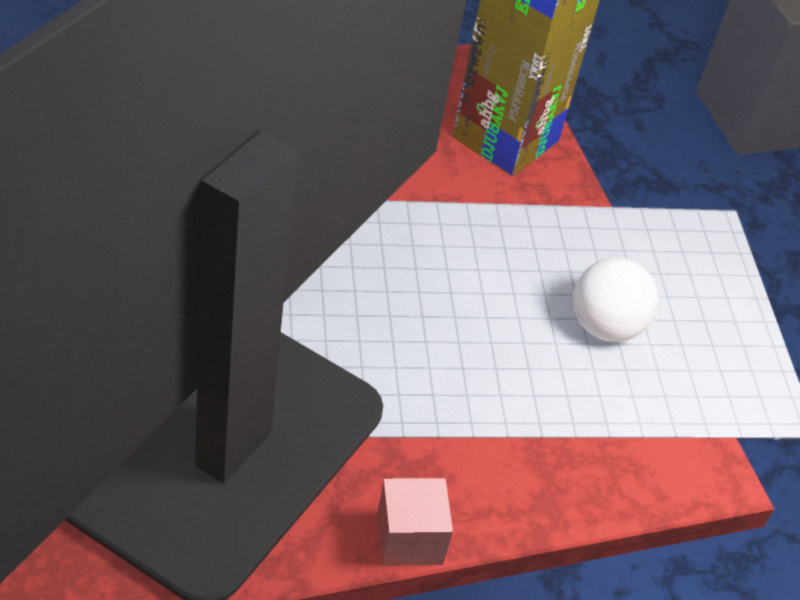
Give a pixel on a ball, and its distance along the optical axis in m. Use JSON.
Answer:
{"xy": [615, 299], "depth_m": 1.019}

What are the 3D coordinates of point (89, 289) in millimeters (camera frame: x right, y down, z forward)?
(-158, -5, 680)

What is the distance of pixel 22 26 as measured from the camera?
2475 millimetres

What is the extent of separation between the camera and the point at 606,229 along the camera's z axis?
3.782 feet

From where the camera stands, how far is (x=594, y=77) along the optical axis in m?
2.593

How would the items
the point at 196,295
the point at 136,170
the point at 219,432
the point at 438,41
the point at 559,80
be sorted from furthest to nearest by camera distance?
the point at 559,80, the point at 438,41, the point at 219,432, the point at 196,295, the point at 136,170

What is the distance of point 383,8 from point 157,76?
23.0 cm

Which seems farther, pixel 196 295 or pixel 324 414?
pixel 324 414

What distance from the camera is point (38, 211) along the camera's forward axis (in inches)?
23.83

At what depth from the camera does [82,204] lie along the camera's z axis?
635mm

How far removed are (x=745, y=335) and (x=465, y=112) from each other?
31.1 centimetres

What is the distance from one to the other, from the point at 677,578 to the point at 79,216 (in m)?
1.396

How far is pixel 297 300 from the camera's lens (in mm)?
1053

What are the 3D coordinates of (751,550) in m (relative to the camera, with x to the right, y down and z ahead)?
(0.500, 0.356, 1.900)

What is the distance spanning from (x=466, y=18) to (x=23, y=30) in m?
0.855

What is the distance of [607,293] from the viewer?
3.347ft

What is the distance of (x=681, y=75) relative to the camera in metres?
2.634

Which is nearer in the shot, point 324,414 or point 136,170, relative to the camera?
point 136,170
